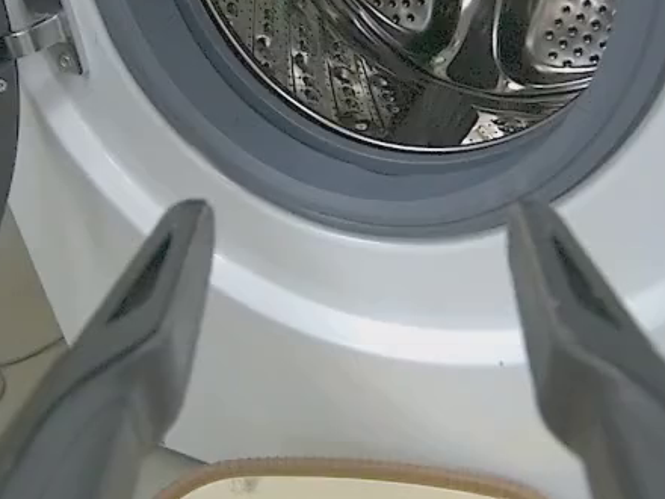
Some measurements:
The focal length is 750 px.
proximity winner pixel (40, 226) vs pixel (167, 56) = pixel (167, 56)
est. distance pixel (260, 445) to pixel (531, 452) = 24.0 cm
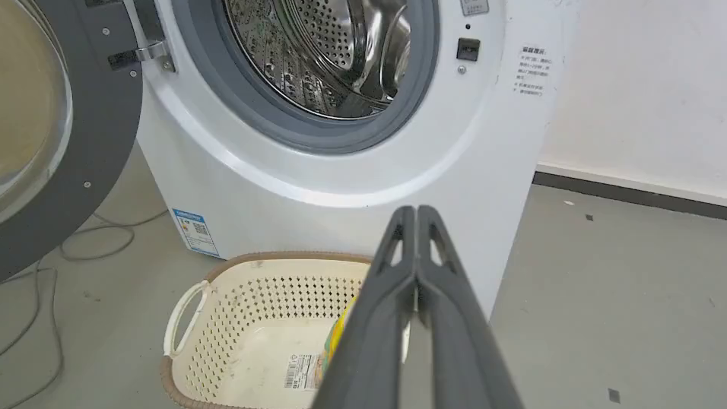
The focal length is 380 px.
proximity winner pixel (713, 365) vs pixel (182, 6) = pixel (182, 6)
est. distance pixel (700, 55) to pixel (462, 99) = 65.1 cm
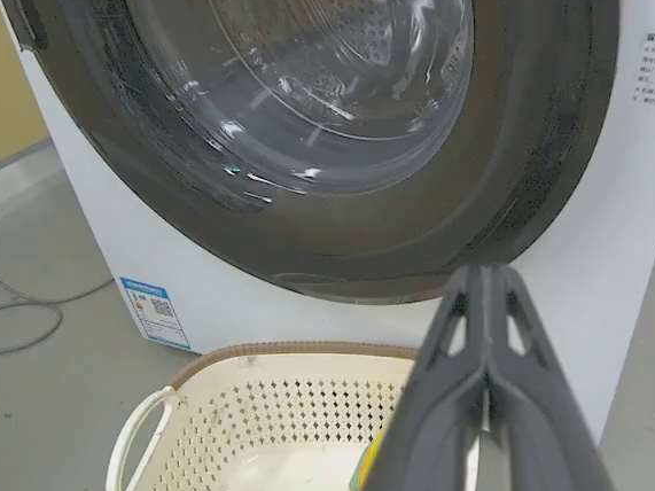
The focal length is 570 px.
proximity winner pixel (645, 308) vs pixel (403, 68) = pixel (403, 68)
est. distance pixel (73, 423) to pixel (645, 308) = 79.9 cm
